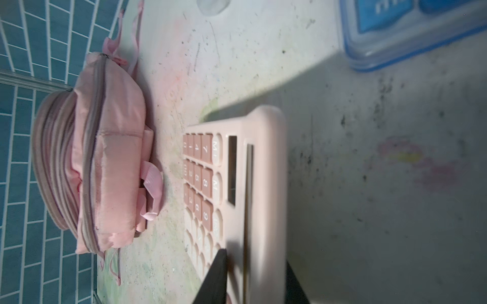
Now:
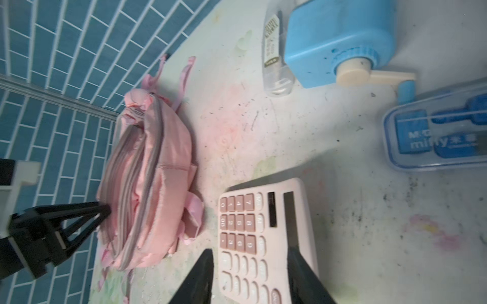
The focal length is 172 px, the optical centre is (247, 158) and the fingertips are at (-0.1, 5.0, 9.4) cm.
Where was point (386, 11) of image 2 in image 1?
out of view
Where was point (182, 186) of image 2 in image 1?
[132, 155]
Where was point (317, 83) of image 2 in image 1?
out of view
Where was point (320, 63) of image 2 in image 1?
out of view
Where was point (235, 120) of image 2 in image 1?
[180, 64]
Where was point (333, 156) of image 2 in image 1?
[278, 78]
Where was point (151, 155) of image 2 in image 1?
[87, 120]
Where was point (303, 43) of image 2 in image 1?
out of view
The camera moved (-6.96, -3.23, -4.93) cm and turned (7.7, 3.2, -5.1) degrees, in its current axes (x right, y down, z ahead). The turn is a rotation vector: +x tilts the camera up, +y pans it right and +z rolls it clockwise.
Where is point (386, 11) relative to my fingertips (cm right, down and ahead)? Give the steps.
Same point in image 1: out of view, so can't triangulate
Depth ≈ 12.7 cm
Right of the camera ≈ 10.2 cm
Down from the camera ≈ -10.3 cm
Offset = (right, down, depth) - fingertips = (10.2, -10.3, 12.7) - (-0.1, 5.0, 9.4) = (10.3, -15.3, 3.3) cm
Would closing now pinch that exact spot? no
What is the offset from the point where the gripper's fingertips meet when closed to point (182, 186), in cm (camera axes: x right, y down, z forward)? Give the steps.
Same point in image 1: (132, 155)
Lens distortion: small
Corrected for the turn = (132, 155) rotated by (-7.7, -3.2, 5.1) degrees = (117, 167)
Disparity in x = 117 - 182 = -65 px
Pixels from centre = 117 - 247 = -130 px
Depth = (focal length * move right - pixels from centre * move ahead) / disparity = (172 * (-6.96) - (-130) * (-4.93)) / (-65) = (-1197.12 - 640.9) / (-65) = -1838.02 / (-65) = 28.3 cm
Right of the camera ≈ -10.8 cm
Down from the camera ≈ 4.2 cm
Offset = (right, down, depth) - fingertips = (-10.8, 4.2, 28.3) - (-0.1, 5.0, 9.4) = (-10.7, -0.8, 18.9) cm
Would closing now pinch that exact spot? no
